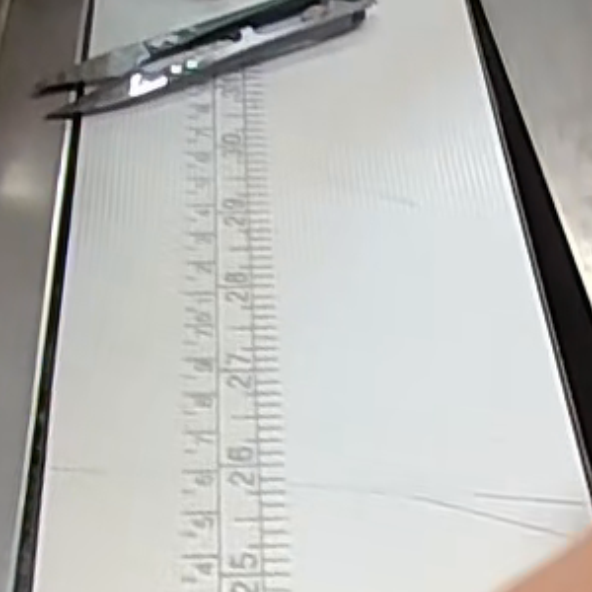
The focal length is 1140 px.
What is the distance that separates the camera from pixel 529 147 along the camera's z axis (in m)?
0.696

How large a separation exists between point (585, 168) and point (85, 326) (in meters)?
0.469

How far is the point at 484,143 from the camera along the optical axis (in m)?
0.317

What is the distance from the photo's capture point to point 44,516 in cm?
25.0

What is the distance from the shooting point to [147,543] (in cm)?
24.6

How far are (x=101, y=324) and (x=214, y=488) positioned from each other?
0.173ft

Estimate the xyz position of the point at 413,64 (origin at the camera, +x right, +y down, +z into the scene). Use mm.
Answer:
(35, -69, 341)

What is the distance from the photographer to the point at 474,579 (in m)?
0.244

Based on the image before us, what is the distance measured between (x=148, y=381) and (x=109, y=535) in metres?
0.040

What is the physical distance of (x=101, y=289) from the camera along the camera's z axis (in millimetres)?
287

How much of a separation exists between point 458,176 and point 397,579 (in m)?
0.115

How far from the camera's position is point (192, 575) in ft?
0.793

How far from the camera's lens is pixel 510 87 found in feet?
2.383

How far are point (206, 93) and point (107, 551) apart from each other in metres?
0.145

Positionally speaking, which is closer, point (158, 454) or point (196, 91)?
point (158, 454)

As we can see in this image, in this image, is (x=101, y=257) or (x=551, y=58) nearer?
(x=101, y=257)

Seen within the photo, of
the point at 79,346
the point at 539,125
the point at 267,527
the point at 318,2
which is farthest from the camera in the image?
the point at 539,125

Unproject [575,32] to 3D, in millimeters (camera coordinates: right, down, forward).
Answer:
(185, -174, 754)

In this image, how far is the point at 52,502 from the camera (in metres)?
0.251

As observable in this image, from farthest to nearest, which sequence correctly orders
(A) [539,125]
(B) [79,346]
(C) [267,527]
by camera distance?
(A) [539,125] > (B) [79,346] > (C) [267,527]

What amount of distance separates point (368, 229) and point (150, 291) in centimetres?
6.1

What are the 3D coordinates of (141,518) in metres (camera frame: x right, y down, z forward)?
(-0.033, 0.048, 0.249)

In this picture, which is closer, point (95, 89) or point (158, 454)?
point (158, 454)
